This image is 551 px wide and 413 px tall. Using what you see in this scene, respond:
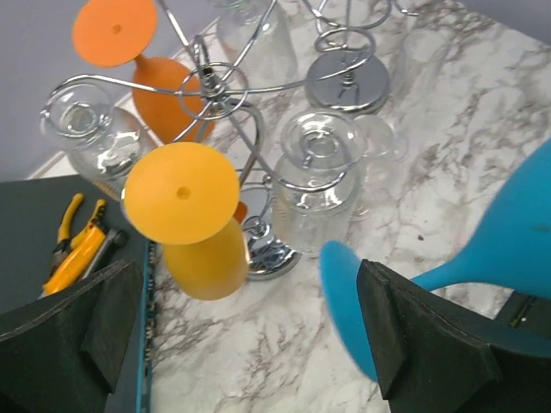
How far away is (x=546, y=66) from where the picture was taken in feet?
2.27

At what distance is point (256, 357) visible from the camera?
1.717 ft

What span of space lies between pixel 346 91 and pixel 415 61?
0.498ft

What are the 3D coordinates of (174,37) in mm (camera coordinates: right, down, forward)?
(-196, -328, 756)

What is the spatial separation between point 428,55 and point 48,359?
2.558ft

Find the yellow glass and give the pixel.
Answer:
(181,192)

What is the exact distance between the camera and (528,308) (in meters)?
0.53

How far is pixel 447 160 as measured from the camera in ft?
2.06

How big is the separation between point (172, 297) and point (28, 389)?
1.663ft

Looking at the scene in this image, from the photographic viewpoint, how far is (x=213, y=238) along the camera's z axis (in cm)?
30.6

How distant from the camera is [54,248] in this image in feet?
1.83

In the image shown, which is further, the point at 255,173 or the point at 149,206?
the point at 255,173

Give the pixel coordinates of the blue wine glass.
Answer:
[538, 227]

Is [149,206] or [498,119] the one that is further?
[498,119]

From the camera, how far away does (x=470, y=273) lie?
17.0cm

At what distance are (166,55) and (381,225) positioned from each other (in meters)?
0.53

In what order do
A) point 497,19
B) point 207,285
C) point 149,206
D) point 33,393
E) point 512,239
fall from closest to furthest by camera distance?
point 33,393 → point 512,239 → point 149,206 → point 207,285 → point 497,19

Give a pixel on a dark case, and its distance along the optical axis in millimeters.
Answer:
(6,237), 573 millimeters

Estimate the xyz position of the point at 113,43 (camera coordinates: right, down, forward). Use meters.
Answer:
(-0.132, -0.133, 0.315)

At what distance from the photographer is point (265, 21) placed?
1.083ft
